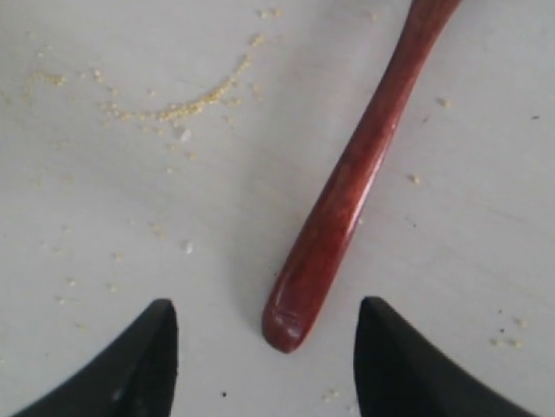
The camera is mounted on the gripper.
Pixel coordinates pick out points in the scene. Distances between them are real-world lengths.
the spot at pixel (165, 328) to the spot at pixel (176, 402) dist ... 7.7 cm
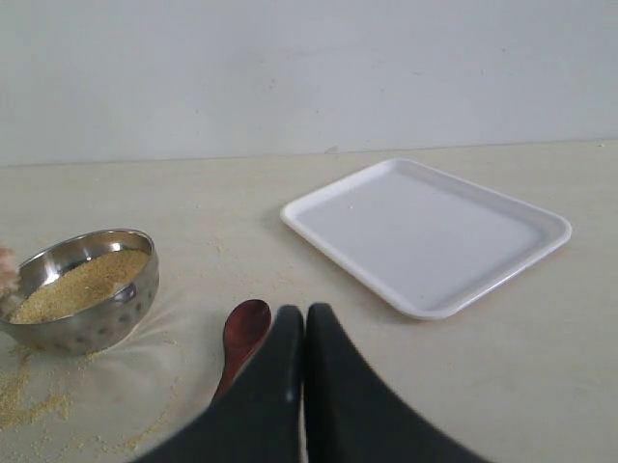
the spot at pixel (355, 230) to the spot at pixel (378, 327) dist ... 14.7 cm
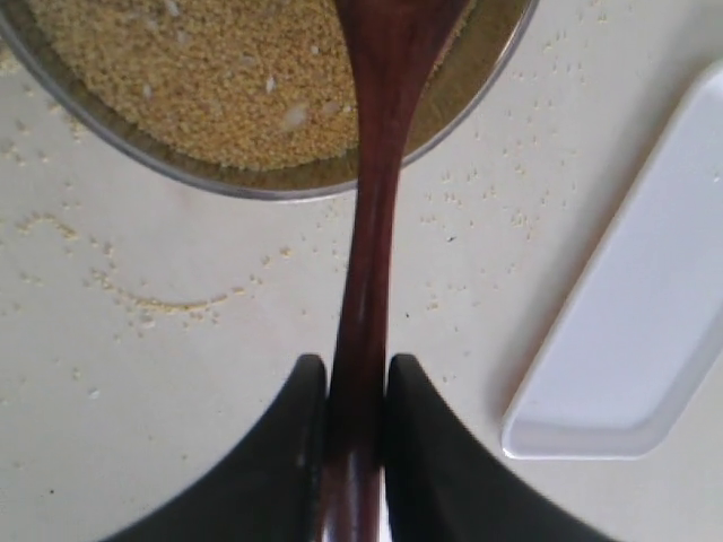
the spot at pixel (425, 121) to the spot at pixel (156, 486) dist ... 19.9 cm
